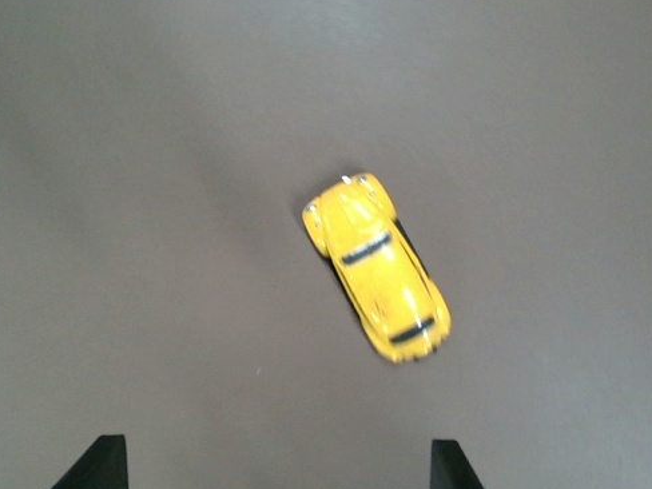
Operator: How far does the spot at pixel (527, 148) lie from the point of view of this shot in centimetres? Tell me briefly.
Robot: 28.5 centimeters.
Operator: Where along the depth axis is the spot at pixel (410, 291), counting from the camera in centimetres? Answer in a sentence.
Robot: The depth is 26.5 centimeters.
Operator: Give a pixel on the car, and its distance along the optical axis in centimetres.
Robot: (374, 267), 26.5 centimeters
